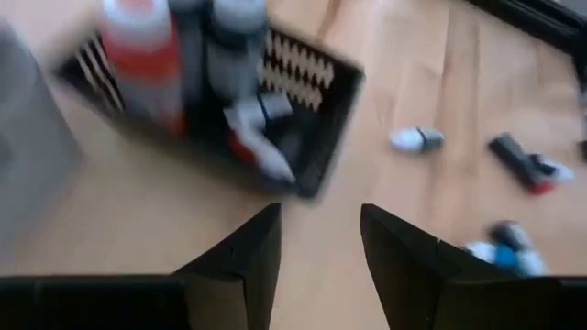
What depth would a depth sensor at the camera report for the surface at (373, 307) in m?
Answer: 0.196 m
I want the one farther from the camera, the surface at (19, 82) or the surface at (398, 172).
Answer: the surface at (398, 172)
Can you see whether the surface at (388, 112) or the surface at (187, 249) is farther from the camera?
Answer: the surface at (388, 112)
In this picture, how far from the camera is the surface at (75, 174) in m?
Answer: 0.180 m
